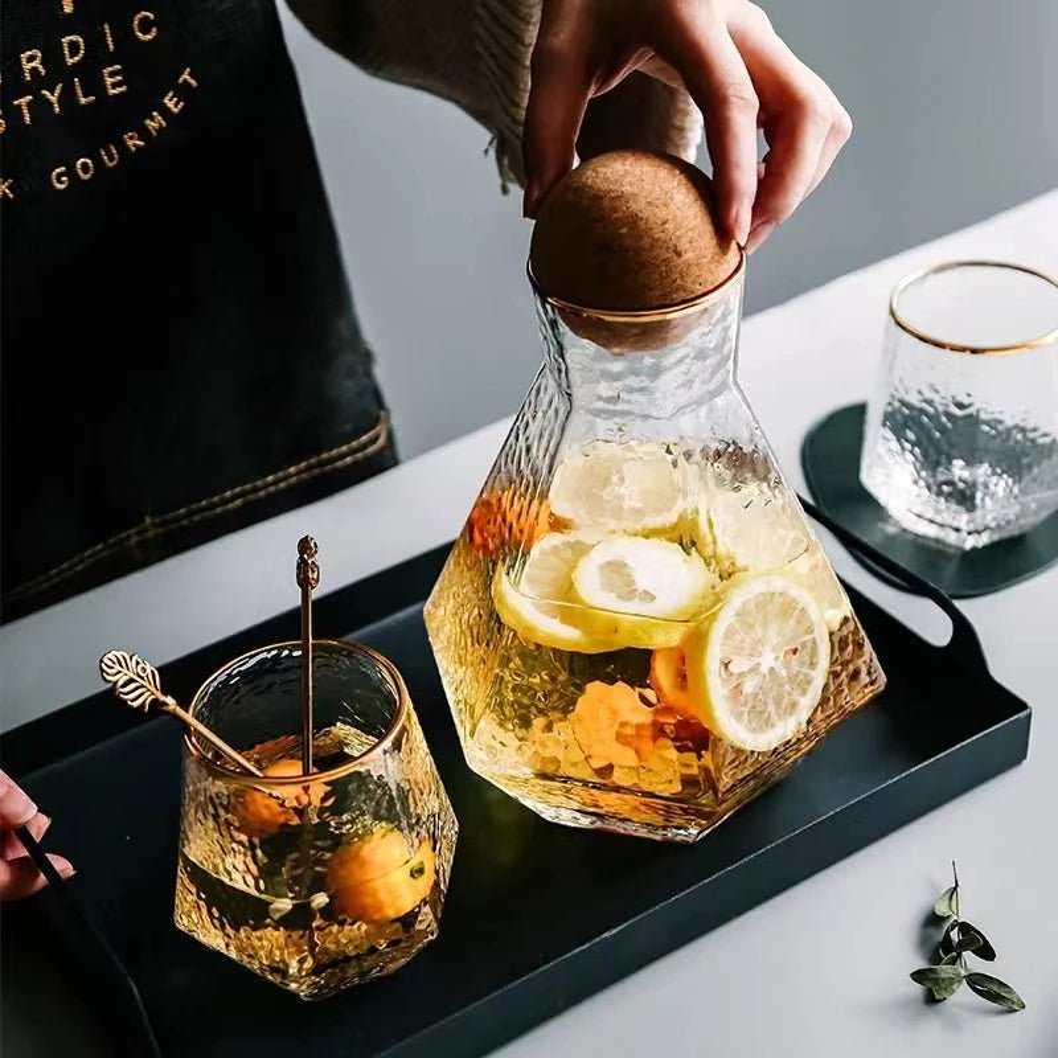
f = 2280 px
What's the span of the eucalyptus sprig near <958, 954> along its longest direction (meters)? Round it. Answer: Around 0.06 meters, longest side.
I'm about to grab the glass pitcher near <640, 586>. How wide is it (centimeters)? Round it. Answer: Something like 14 centimeters.
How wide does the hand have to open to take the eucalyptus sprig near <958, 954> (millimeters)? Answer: Probably around 31 millimeters.
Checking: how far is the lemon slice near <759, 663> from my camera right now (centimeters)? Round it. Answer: Somewhere near 79 centimeters.
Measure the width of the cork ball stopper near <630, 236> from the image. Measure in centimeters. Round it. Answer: Looks like 6 centimeters.
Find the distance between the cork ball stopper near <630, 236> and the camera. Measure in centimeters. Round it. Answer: The cork ball stopper near <630, 236> sits about 73 centimeters away.
